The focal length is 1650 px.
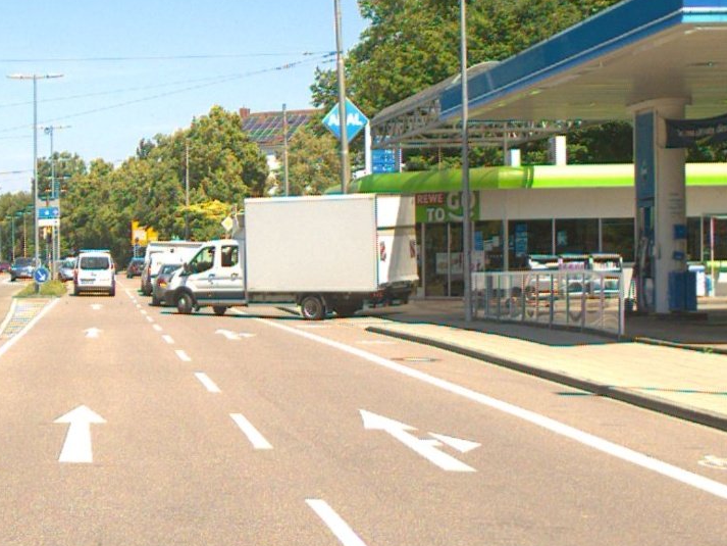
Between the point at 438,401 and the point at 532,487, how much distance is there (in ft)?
23.4

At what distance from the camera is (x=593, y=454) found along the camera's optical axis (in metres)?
14.1

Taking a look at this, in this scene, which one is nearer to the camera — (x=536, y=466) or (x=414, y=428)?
(x=536, y=466)

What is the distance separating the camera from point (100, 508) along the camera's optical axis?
990 cm

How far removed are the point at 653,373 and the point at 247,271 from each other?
26898 mm

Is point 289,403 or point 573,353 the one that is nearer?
point 289,403

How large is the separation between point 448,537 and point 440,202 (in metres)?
44.6

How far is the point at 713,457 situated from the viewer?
46.7ft

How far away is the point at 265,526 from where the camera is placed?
9.57 m

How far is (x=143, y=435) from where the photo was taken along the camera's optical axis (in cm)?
1428

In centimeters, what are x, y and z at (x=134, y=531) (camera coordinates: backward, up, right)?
(-919, -138, -128)

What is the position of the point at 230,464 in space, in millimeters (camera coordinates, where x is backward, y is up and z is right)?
(-12323, -1368, -994)

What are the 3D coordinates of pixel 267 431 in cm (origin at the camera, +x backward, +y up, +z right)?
(-1494, -136, -87)

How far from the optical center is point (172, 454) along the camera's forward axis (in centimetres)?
1289

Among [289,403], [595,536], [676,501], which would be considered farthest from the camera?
[289,403]

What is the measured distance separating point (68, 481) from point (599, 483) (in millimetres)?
3825

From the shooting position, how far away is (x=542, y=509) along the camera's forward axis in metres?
10.7

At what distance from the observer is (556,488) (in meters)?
11.8

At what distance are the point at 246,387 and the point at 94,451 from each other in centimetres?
711

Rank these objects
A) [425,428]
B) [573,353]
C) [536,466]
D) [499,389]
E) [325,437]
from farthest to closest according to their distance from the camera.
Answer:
[573,353] → [499,389] → [425,428] → [325,437] → [536,466]

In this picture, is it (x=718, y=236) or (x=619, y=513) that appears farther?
(x=718, y=236)

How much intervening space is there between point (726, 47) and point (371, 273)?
59.6 feet

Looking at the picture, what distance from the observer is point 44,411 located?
1624 cm
